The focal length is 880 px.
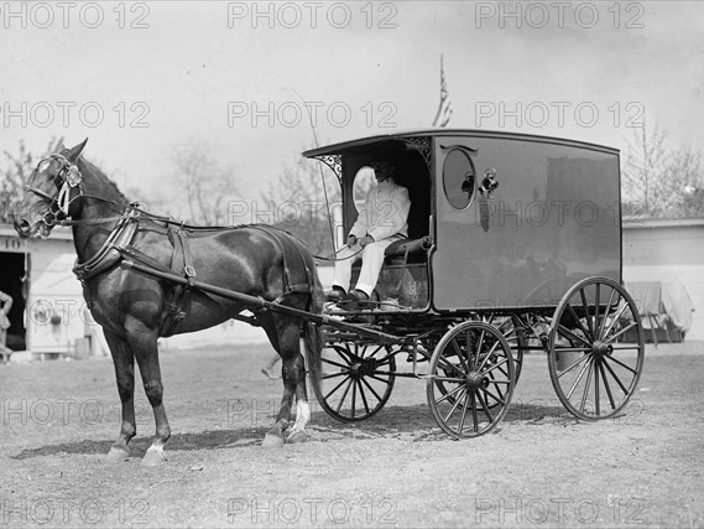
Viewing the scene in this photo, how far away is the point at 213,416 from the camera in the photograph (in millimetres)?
10252

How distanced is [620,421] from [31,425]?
20.8ft

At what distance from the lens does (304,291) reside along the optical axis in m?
8.30

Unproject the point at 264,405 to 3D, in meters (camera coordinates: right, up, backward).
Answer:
(-1.13, -1.82, -11.29)

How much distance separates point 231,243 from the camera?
7953 mm

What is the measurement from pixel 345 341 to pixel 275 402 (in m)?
3.11

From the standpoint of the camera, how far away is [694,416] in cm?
936

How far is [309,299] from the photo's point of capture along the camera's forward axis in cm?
843

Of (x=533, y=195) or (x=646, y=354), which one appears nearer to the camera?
(x=533, y=195)

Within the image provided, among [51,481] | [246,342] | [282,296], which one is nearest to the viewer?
[51,481]

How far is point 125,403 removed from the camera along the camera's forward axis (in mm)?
7556

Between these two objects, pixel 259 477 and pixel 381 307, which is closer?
pixel 259 477

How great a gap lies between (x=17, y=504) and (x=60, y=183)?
2.55 metres

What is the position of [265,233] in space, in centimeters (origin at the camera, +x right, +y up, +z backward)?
(-81, 29, -824)

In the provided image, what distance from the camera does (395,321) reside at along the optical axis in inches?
344

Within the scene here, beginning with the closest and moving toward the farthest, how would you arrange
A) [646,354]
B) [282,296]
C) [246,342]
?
[282,296] < [646,354] < [246,342]

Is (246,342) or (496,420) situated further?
(246,342)

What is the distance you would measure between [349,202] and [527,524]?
526 cm

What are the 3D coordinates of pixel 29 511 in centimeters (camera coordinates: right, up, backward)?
(-214, -163, -579)

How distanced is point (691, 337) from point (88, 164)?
20.1 meters

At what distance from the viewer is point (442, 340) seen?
312 inches

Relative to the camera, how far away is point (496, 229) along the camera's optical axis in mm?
8528

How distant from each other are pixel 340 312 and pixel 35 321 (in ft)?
50.0
